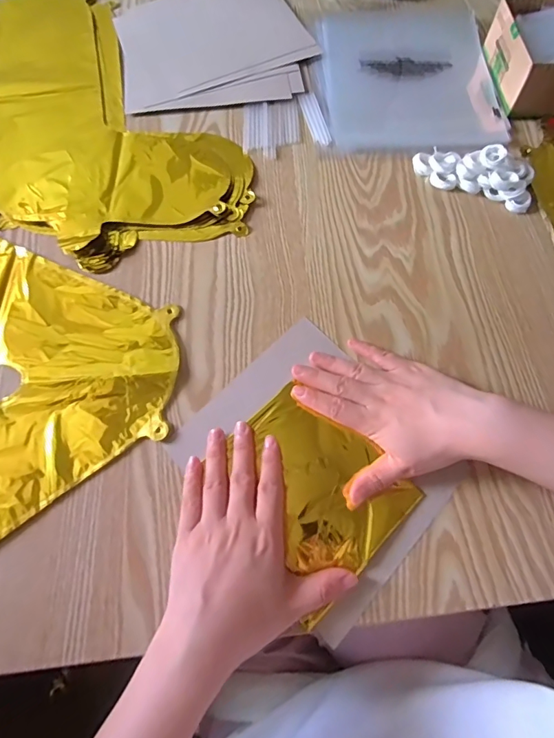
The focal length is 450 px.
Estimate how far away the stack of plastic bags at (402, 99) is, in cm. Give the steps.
Edges: (324, 82), (491, 82)
Real size ≈ 20.2 cm
Apparent size = 491 - 324 = 167 px
Depth = focal length * real size / apparent size = 450 * 20.2 / 167 = 54.4 cm
